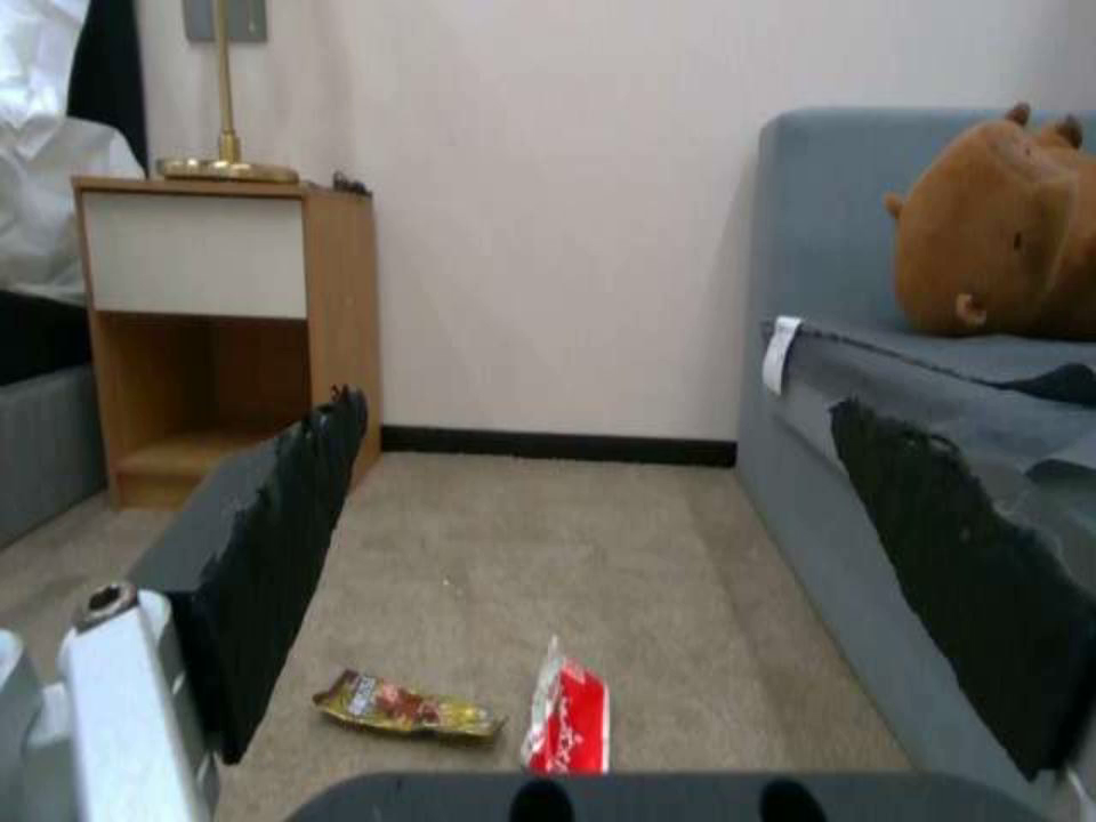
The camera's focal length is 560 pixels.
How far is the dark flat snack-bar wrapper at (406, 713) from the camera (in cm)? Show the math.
Real size ≈ 4.7 cm
Edges: (401, 734), (413, 690)
Size in pixels = √((413 − 401)² + (734 − 690)²) = 46 px
Distance = focal length × real size / size in pixels = 560 × 4.7 / 46 = 57.2 cm
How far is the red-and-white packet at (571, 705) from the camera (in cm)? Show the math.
Real size ≈ 9.1 cm
Edges: (531, 705), (609, 705)
Size in pixels = 609 − 531 = 78 px
Distance = focal length × real size / size in pixels = 560 × 9.1 / 78 = 65.3 cm
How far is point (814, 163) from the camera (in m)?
1.036
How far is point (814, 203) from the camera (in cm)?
104.1
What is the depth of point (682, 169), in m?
1.197
